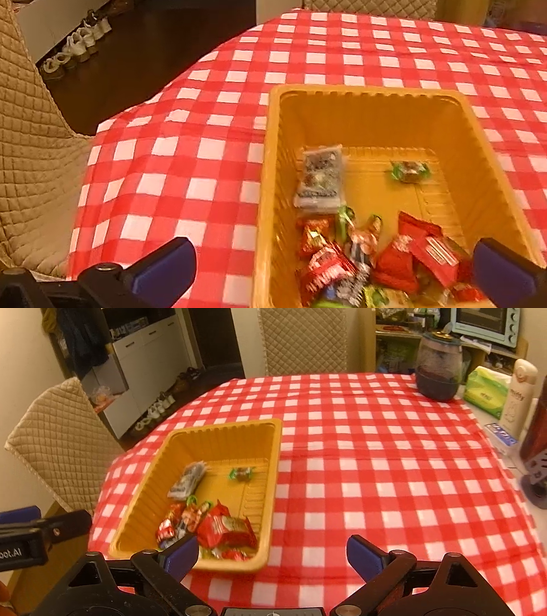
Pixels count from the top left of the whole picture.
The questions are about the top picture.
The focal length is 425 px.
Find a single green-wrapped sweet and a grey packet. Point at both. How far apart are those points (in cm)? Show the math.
Single green-wrapped sweet: at (409, 170), depth ≈ 43.6 cm
Grey packet: at (321, 177), depth ≈ 40.1 cm
Offset across the image ≈ 9.1 cm
Depth offset = 43.6 - 40.1 = 3.5 cm
Straight-line distance = √(offset across the image² + depth offset²) = √(9.1² + 3.5²) = 9.7 cm
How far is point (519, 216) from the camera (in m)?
0.325
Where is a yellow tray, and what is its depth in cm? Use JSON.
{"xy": [375, 108], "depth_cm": 46.2}
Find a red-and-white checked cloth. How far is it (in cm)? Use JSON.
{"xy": [460, 74], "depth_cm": 63.2}
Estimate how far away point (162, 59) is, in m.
2.141
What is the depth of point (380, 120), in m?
0.467
